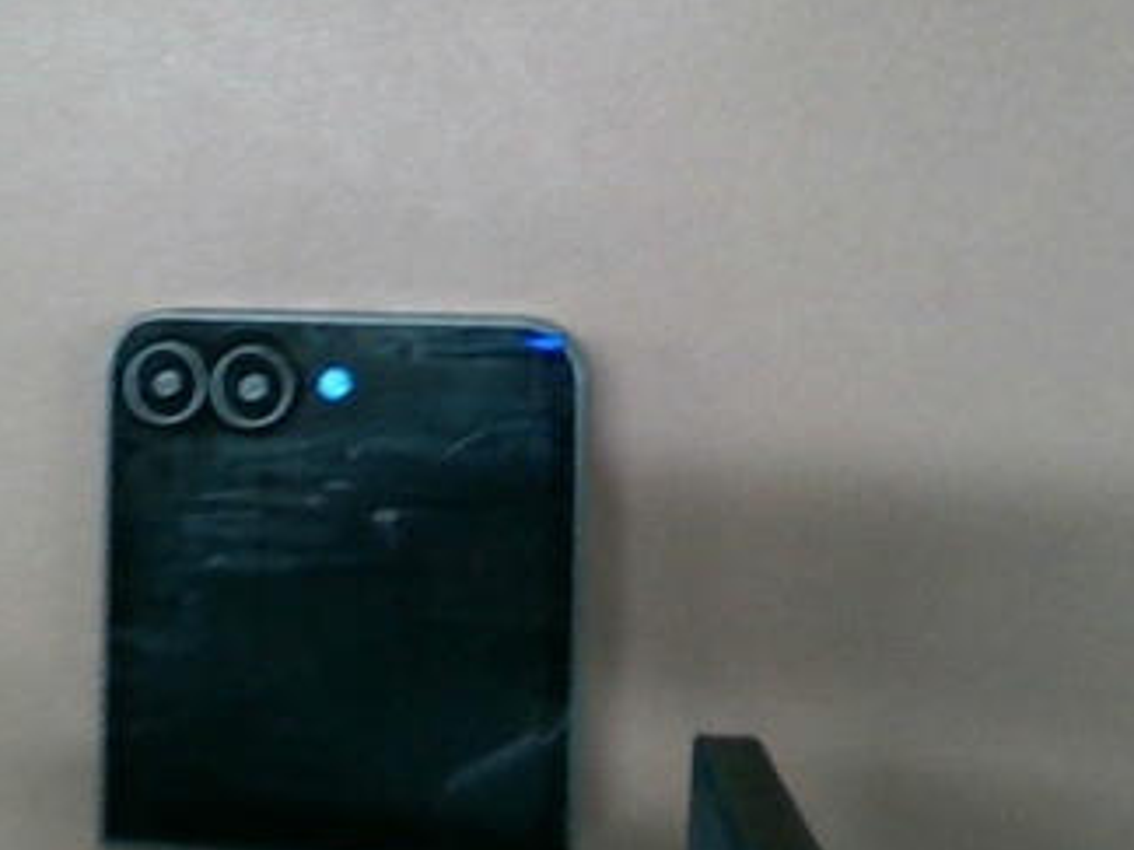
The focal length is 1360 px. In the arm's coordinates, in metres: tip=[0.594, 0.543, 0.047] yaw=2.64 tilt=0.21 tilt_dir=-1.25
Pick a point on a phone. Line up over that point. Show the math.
Phone: pixel (341, 512)
Going straight down, the gripper lands at: (359, 683)
Offset right in the picture ≈ -0.002 m
Offset up in the picture ≈ 0.025 m
Picture right, in the arm's axes = (cos(yaw), sin(yaw)) = (cos(2.64), sin(2.64)) = (-0.877, 0.481)
Picture up, in the arm's axes = (-sin(yaw), cos(yaw)) = (-0.481, -0.877)
Move = offset right × picture right + offset up × picture up = -0.002 × (-0.877, 0.481) + 0.025 × (-0.481, -0.877) = (-0.010, -0.023) m
Goal = tip + move = (0.594, 0.543) + (-0.010, -0.023) = (0.584, 0.520) m
Distance to move = √((-0.010)² + (-0.023)²) = 0.025 m
Lined up before the move (within 0.02 m)? 0.025 ≥ 0.02, so no
